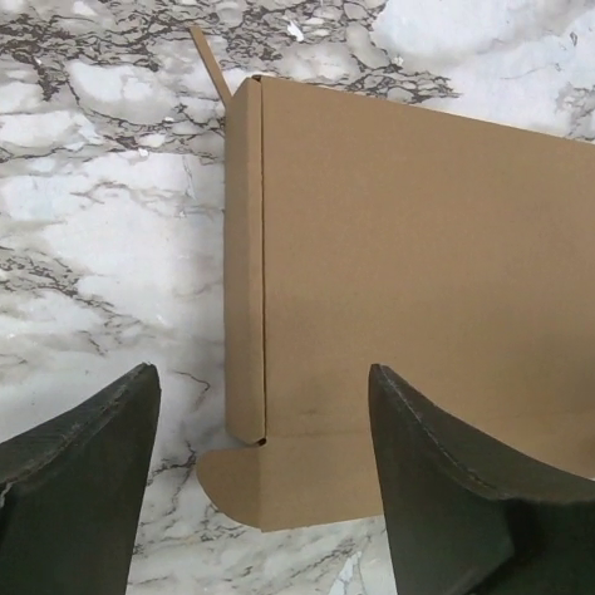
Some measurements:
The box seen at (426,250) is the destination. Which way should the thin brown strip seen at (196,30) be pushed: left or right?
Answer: right
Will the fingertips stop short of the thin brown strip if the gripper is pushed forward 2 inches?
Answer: yes
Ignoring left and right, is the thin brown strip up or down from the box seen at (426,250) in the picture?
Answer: up
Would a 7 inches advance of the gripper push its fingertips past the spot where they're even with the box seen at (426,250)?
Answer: yes
